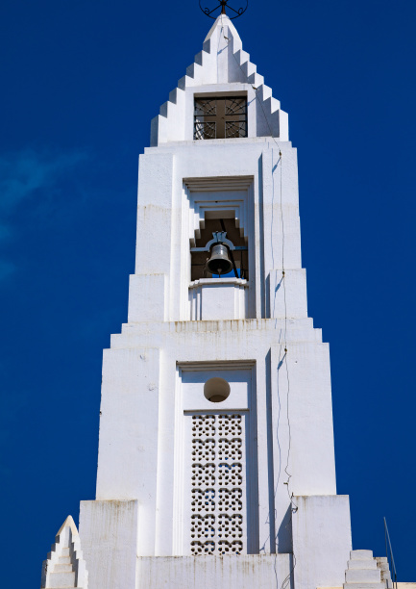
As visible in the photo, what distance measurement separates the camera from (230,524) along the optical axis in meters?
24.0

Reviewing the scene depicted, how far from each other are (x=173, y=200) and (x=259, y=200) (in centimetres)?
184

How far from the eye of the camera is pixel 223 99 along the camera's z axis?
29540 mm

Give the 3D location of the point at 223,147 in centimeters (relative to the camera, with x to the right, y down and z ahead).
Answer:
(34, -320, 2799)

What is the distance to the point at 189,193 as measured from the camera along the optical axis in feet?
92.0

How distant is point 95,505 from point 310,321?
5.60m

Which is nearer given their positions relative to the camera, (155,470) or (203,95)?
(155,470)

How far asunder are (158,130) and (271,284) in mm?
4906

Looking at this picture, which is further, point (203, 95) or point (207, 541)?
point (203, 95)

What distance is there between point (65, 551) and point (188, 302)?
7.69m

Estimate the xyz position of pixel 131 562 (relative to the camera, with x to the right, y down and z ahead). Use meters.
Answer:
(-1.36, 4.74, 22.82)

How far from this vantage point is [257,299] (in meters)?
26.3

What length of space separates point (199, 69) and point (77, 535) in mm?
12933

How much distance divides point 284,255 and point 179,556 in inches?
272

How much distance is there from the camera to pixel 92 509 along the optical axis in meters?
23.4

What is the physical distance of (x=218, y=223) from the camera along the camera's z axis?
94.5ft

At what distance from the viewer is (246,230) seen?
1084 inches

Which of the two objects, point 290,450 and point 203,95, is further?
point 203,95

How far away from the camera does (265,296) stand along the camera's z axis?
2616 centimetres

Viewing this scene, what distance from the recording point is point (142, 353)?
991 inches

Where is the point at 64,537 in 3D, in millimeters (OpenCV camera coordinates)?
(-2286, 3875, 20572)
